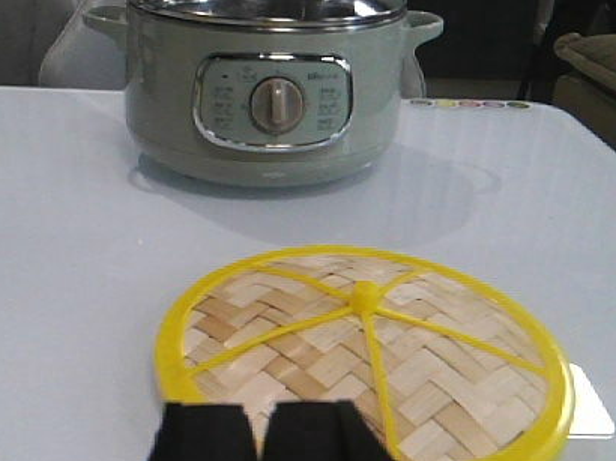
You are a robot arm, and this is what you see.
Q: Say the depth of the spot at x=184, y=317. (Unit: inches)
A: Depth: 16.1 inches.
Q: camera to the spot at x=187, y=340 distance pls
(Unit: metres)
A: Roughly 0.389 metres.
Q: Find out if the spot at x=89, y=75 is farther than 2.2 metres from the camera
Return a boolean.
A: false
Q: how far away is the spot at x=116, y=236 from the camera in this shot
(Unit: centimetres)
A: Estimated at 53.3 centimetres.
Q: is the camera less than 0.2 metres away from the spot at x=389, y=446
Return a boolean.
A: false
